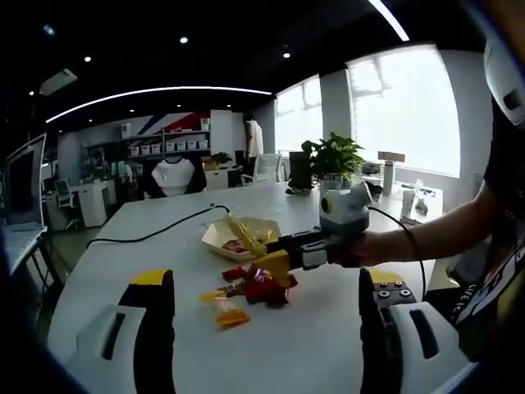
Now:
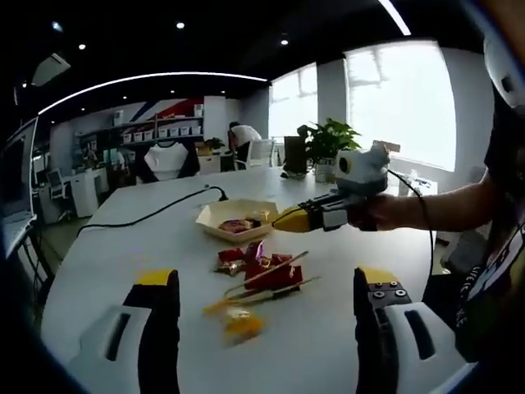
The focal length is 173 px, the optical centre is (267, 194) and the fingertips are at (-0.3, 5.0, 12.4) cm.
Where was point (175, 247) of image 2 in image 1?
[181, 264]
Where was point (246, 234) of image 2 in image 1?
[247, 254]
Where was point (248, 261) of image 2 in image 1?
[248, 279]
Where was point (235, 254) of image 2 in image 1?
[237, 272]
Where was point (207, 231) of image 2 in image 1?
[212, 249]
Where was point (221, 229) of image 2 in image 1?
[224, 248]
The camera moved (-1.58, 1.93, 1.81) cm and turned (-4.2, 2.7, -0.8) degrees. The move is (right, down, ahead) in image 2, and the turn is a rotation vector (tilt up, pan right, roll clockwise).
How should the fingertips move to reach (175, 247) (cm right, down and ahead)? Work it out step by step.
Match in image 1: (181, 264)
Lens distortion: too large to triangulate
Depth ≈ 30.9 cm
Right of the camera ≈ -19.1 cm
Down from the camera ≈ 10.9 cm
Offset = (right, down, depth) - fingertips = (-19.1, 10.9, 30.9) - (-0.3, 5.0, 12.4) = (-18.8, 5.9, 18.5) cm
Between the fingers? no
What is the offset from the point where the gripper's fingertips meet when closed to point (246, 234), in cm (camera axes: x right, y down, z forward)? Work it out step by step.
Match in image 1: (247, 254)
Lens distortion: small
Corrected for the turn = (247, 254) rotated by (4.2, -2.7, 0.8) degrees = (238, 240)
Disparity in x = 238 - 246 = -8 px, too small to triangulate
Depth ≈ 33.0 cm
Right of the camera = (x - centre x) * depth / focal length = (246 - 267) * 33.0 / 173 = -4.0 cm
Down from the camera = (y - centre y) * depth / focal length = (234 - 194) * 33.0 / 173 = 7.6 cm
Offset = (right, down, depth) - fingertips = (-4.0, 7.6, 33.0) - (-0.3, 5.0, 12.4) = (-3.7, 2.6, 20.6) cm
Between the fingers? no
